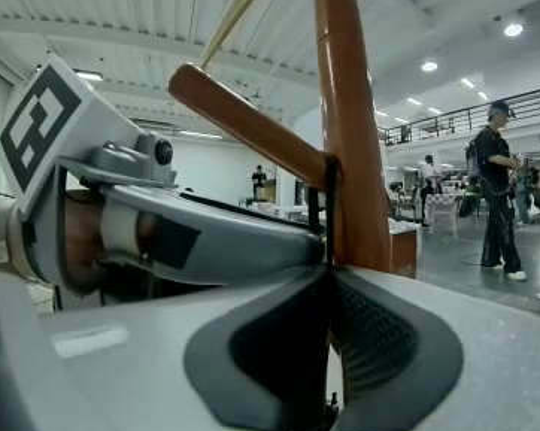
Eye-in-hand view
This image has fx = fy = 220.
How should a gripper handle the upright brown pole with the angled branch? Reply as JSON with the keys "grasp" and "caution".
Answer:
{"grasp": "close the fingers around the upright pole", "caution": "avoid bumping the angled branch"}
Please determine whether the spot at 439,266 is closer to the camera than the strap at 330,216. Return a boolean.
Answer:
false
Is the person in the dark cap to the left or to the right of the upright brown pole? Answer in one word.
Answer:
Right
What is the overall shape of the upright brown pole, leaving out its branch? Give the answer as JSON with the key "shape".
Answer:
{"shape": "long cylinder"}
